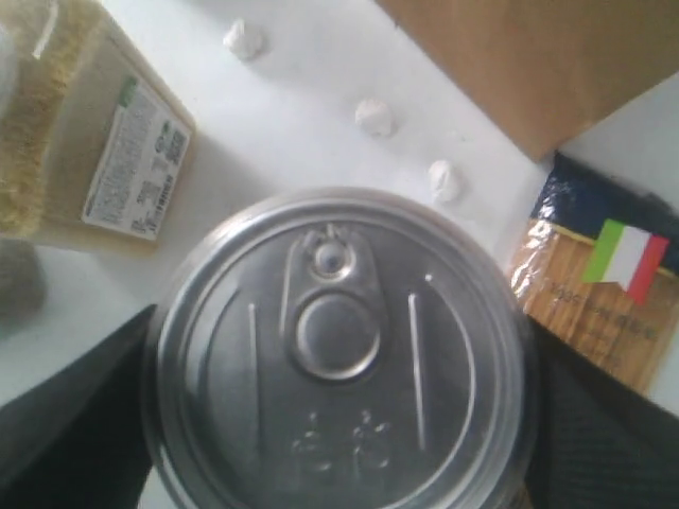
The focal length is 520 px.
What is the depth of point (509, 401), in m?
0.097
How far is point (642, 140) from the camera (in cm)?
29.6
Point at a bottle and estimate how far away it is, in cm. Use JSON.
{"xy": [98, 137], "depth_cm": 18.6}
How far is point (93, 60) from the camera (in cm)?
17.2
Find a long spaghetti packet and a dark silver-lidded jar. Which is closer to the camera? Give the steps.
Long spaghetti packet: pixel (595, 265), depth ≈ 26.1 cm
Dark silver-lidded jar: pixel (341, 355), depth ≈ 10.0 cm
Comparison: 10.0 < 26.1
Closer to the camera: dark silver-lidded jar
